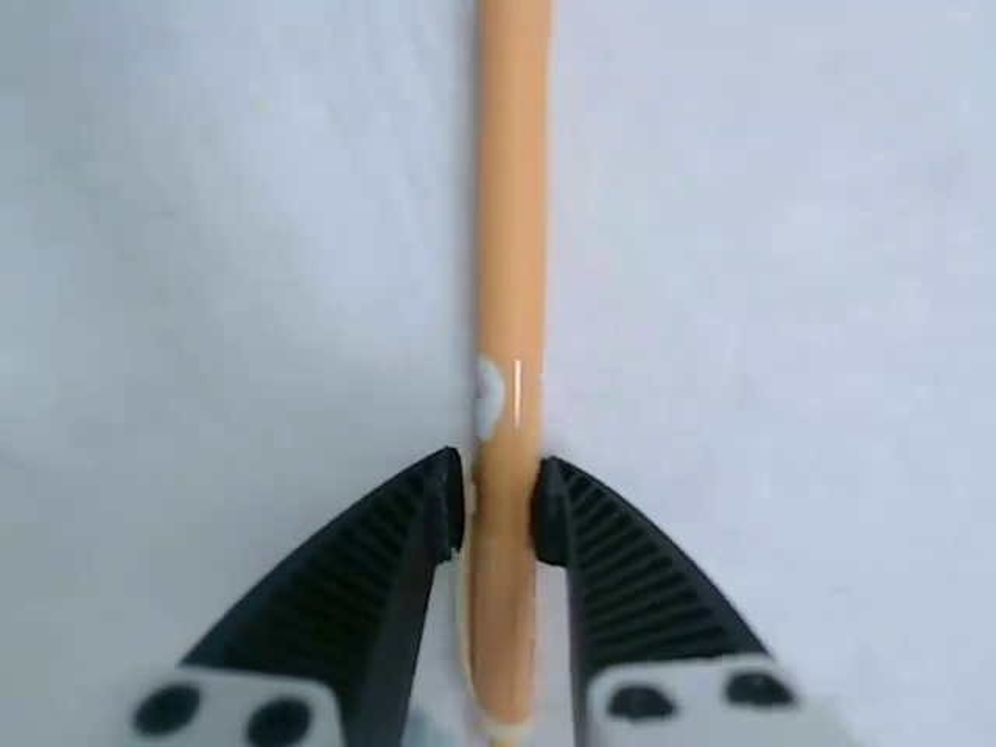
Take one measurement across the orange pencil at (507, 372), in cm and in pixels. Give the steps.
True size ≈ 1.3 cm
Edge pixels: (478, 372), (542, 374)
Apparent size = √((542 - 478)² + (374 - 372)²) = 64 px
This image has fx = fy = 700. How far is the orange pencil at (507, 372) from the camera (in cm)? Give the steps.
Distance from the camera = focal length × true size / apparent size = 700 × 1.3 / 64 = 14.2 cm
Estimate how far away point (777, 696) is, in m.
0.077
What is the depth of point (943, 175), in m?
0.139
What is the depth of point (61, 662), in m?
0.168
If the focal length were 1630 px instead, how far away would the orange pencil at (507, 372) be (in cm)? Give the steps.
Distance from the camera = focal length × true size / apparent size = 1630 × 1.3 / 64 = 33.1 cm
